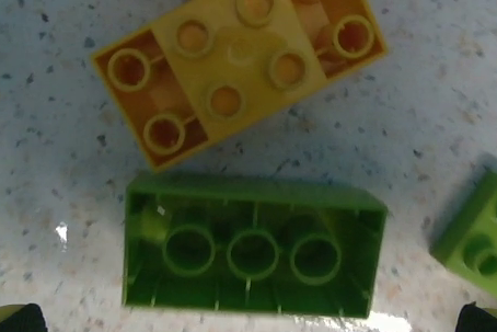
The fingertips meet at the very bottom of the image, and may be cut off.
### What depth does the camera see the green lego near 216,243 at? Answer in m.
roughly 0.108m

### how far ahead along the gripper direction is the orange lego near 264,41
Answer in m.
roughly 0.033m

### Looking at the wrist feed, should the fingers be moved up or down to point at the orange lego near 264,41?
up

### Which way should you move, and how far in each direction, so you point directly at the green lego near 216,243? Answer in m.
left by 0.009m / up by 0.008m

